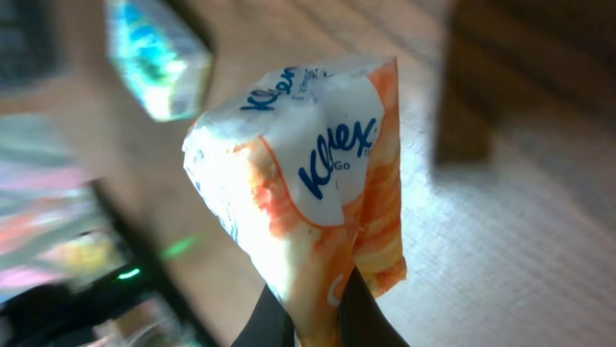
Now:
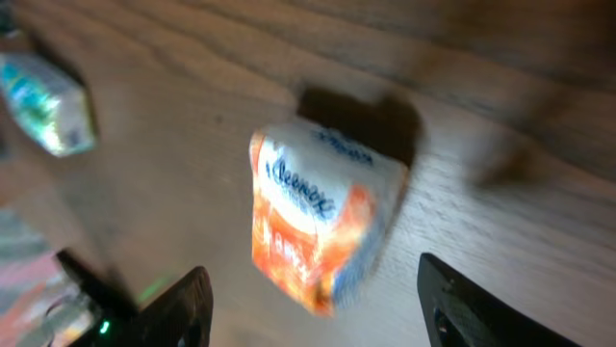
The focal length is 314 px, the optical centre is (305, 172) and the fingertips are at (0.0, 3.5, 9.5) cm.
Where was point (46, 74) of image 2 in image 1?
[173, 29]
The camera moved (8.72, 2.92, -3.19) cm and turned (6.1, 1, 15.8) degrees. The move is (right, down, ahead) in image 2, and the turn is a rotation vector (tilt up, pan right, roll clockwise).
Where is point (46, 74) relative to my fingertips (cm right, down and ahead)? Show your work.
Same point in image 1: (173, 29)
Lens distortion: small
Corrected for the turn = (173, 29) rotated by (-6.1, -1, -15.8) degrees = (143, 106)
Parallax in x = 143 − 46 = 97 px
Pixels from centre = 143 − 305 = -162 px
Depth = (focal length × move right − pixels from centre × move ahead) ÷ parallax = (314 × 8.72 − (-162) × (-3.19)) ÷ 97 = (2738.08 − 516.78) ÷ 97 = 2221.3 ÷ 97 = 22.9 cm
Right of the camera ≈ -19.2 cm
Down from the camera ≈ -7.2 cm
Offset = (right, down, depth) − fingertips = (-19.2, -7.2, 22.9) − (0.0, 3.5, 9.5) = (-19.2, -10.7, 13.4) cm
Would the fingertips close on that exact spot? no
